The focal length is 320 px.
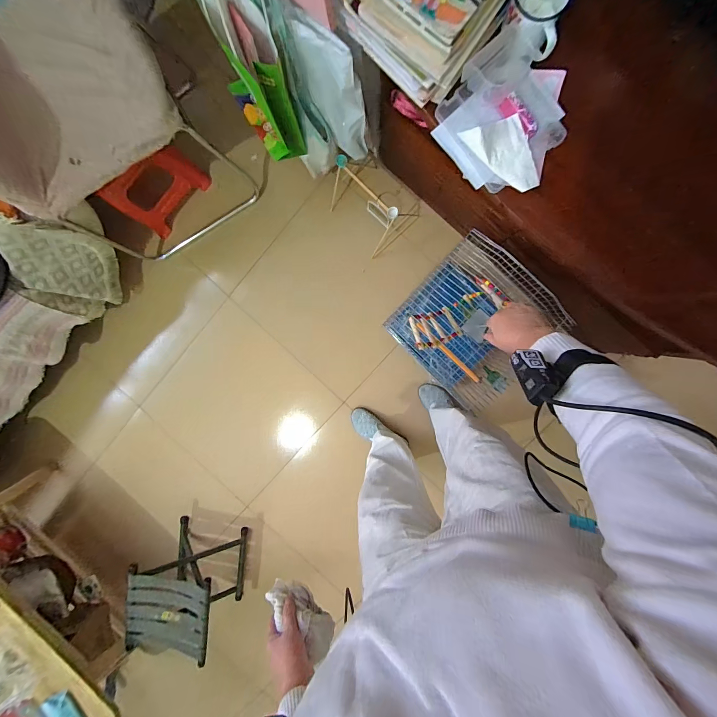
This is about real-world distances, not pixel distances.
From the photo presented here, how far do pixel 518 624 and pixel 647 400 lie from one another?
0.218 metres

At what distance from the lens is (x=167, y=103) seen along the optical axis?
2.349 ft

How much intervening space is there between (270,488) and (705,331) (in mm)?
1342

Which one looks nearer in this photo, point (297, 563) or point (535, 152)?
point (535, 152)

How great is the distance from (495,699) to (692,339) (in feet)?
2.370

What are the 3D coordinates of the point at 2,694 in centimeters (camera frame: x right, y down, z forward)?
(-99.5, 94.0, 88.5)

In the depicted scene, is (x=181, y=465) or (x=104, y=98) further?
(x=181, y=465)

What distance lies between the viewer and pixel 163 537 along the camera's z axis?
1.284m

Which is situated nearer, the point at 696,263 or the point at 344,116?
the point at 696,263

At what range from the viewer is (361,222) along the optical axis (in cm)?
111.6

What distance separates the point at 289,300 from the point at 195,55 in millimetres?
951

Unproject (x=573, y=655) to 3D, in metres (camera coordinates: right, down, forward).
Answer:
(0.106, 0.146, 0.156)

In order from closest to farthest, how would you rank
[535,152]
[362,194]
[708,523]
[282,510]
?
[708,523]
[535,152]
[362,194]
[282,510]

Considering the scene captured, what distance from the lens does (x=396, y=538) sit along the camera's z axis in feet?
1.886

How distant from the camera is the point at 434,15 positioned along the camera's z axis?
1.481ft

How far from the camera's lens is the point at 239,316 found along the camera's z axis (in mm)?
1250

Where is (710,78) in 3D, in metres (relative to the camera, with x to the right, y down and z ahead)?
(0.576, -0.457, 0.518)

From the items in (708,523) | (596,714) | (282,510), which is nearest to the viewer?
(596,714)

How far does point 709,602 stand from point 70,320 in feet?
4.785

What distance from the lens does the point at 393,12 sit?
47.0cm

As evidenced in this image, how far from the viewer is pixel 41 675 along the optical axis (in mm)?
903

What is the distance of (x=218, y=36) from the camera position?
2.104 feet

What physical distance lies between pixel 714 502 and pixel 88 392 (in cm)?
177.4
